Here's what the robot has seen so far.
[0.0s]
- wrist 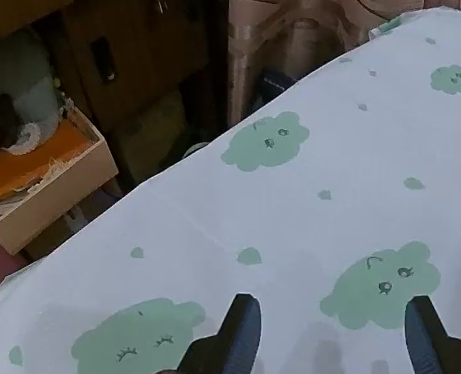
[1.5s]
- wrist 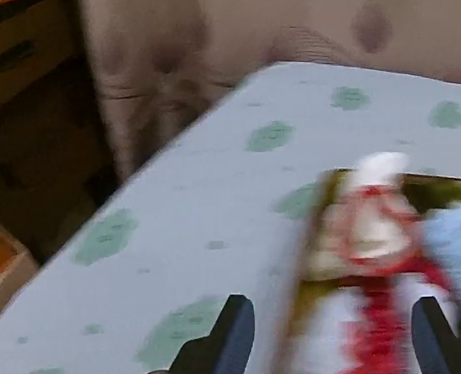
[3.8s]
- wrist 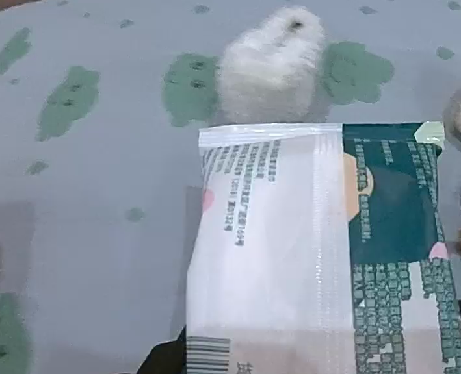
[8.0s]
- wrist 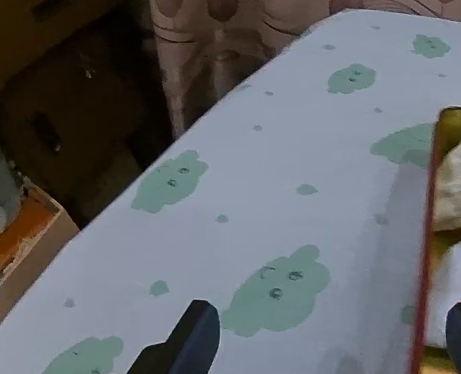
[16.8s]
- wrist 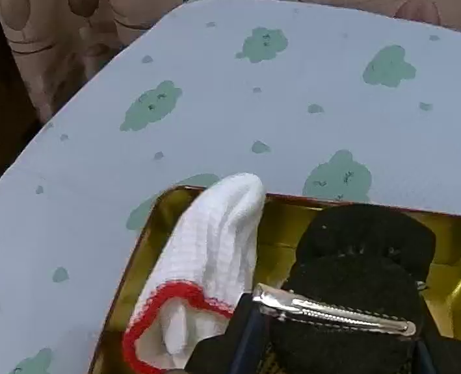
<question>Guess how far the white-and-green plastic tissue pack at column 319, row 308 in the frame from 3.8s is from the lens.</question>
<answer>9.0 cm.</answer>
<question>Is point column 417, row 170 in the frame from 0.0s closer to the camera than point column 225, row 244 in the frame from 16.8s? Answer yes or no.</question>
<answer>No.</answer>
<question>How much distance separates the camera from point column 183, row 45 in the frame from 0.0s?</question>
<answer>78.7 cm.</answer>
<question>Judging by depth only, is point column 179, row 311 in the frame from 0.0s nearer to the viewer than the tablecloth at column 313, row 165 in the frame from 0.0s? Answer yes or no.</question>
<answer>Yes.</answer>
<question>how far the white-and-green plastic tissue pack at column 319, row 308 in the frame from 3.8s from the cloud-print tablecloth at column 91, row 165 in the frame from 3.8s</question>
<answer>16.4 cm.</answer>
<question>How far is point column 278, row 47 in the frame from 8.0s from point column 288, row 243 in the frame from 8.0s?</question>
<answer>45.5 cm.</answer>
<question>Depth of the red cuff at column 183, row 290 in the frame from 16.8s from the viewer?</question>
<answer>12.9 cm.</answer>
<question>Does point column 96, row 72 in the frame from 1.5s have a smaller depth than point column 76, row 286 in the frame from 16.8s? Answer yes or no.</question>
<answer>No.</answer>
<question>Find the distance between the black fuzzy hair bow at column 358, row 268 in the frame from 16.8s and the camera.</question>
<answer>11.8 cm.</answer>
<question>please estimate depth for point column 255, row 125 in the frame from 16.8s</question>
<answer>30.0 cm.</answer>
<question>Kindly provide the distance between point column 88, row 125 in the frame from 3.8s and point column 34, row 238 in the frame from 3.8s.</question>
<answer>7.7 cm.</answer>
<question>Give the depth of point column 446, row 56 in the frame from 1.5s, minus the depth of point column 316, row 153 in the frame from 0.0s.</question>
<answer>20.8 cm.</answer>
